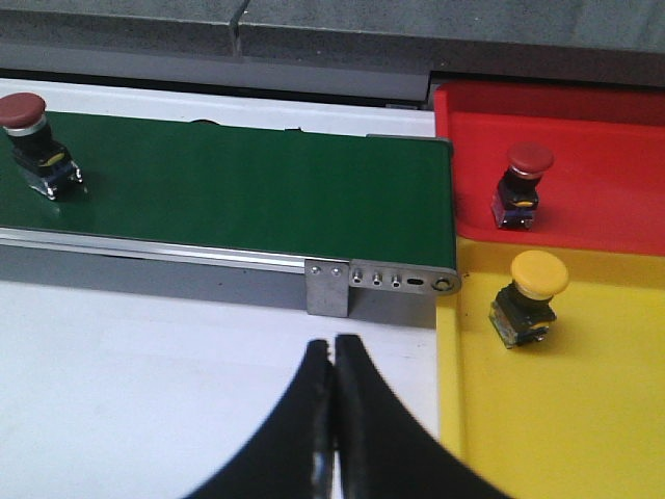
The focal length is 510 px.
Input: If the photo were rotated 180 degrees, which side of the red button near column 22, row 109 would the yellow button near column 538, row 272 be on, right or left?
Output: Left
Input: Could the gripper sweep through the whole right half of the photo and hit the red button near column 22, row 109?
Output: No
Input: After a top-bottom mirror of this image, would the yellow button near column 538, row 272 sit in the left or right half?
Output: Right
